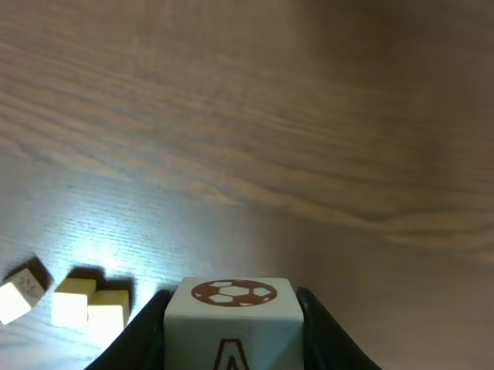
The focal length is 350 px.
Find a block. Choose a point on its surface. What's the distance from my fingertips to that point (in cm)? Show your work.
Where the fingertips would meet: pixel (226, 319), depth: about 9.5 cm
Block: pixel (232, 316), depth: about 7.5 cm
Forward = object depth - fingertip depth = 7.5 - 9.5 = -2.0 cm
Right of the fingertips: about 0.1 cm
Down from the fingertips: about -0.8 cm
Total distance = sqrt(forward^2 + right^2 + down^2) = sqrt((-2.0)^2 + 0.1^2 + (-0.8)^2) = 2.2 cm
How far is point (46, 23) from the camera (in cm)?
28.5
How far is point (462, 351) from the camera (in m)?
0.384
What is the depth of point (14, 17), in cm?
28.3
